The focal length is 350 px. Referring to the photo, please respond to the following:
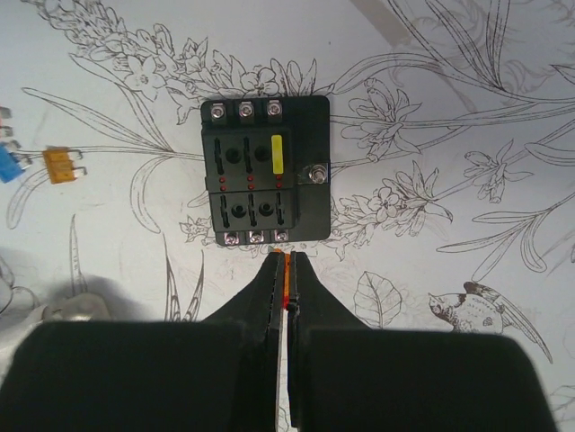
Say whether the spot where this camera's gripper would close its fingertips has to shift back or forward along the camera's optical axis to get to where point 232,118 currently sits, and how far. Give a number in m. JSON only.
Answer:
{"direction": "forward", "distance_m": 0.041}

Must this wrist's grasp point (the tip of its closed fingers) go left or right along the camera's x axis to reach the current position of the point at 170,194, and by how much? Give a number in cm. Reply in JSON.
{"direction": "left", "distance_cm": 6.6}

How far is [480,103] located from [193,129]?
165mm

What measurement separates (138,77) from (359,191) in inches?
5.51

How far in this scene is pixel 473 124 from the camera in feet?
0.677

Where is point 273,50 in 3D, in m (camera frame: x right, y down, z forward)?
(-0.009, -0.089, 0.187)

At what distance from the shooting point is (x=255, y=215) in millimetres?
199

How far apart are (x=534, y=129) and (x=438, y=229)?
8.1cm

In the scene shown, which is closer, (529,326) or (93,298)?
(93,298)

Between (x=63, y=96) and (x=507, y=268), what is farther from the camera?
(x=507, y=268)

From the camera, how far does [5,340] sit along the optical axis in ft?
0.695

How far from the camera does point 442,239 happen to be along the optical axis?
9.08 inches

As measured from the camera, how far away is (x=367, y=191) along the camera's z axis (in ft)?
0.711

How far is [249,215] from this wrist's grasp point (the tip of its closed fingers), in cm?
5.3

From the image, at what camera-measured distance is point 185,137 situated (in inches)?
7.86

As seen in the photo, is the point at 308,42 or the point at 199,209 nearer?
the point at 308,42

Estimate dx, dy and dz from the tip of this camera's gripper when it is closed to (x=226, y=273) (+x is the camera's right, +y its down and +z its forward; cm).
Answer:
(-3.6, 1.8, 8.1)

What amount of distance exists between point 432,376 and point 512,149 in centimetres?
22.6

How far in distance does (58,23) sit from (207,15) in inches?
2.96

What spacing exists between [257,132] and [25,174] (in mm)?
138

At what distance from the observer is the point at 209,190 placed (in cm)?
19.1

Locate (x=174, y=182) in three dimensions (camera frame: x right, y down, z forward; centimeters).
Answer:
(-6.8, -2.1, 20.8)

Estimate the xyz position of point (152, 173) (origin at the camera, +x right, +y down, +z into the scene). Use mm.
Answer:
(-81, -26, 205)

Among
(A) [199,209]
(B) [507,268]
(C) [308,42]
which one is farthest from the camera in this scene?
(B) [507,268]

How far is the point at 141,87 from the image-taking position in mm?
190

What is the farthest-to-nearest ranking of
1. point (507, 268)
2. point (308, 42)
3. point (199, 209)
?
point (507, 268)
point (199, 209)
point (308, 42)

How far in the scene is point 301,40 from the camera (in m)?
0.186
